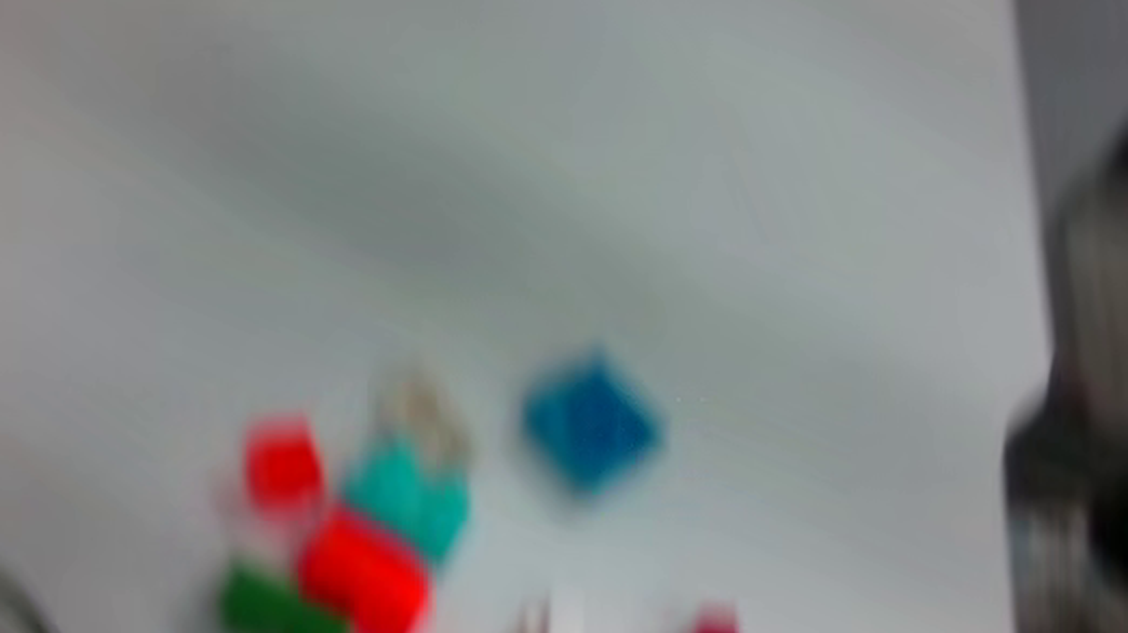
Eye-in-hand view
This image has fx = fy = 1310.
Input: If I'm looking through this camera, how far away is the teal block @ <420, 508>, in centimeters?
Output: 32.2 cm, roughly.
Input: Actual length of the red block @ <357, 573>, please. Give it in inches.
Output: About 1.2 in.
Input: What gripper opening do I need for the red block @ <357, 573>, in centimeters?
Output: About 2.1 cm across.
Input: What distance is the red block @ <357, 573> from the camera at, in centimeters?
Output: Approximately 31.1 cm.
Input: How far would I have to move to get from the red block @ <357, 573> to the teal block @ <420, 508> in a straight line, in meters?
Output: Straight line: 0.023 m.
